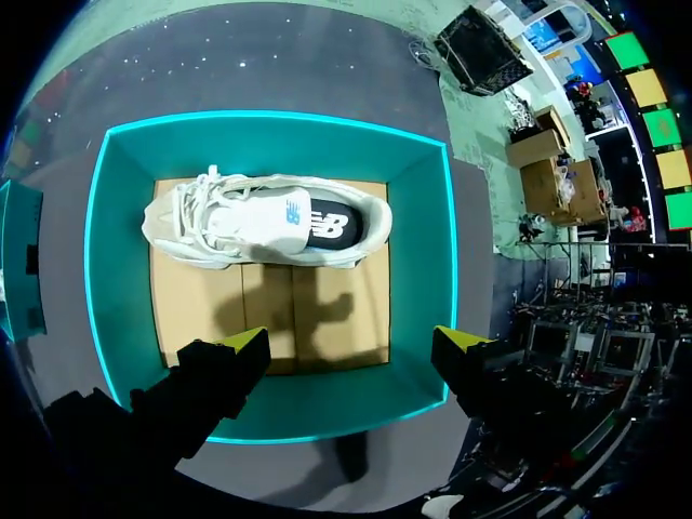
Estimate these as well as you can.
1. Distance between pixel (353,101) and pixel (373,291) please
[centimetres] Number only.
131.3
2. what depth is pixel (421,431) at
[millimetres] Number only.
366
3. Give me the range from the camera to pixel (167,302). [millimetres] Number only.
230
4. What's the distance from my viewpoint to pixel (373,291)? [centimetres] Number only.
33.0
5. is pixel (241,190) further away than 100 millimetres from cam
yes
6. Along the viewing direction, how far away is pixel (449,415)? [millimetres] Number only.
393
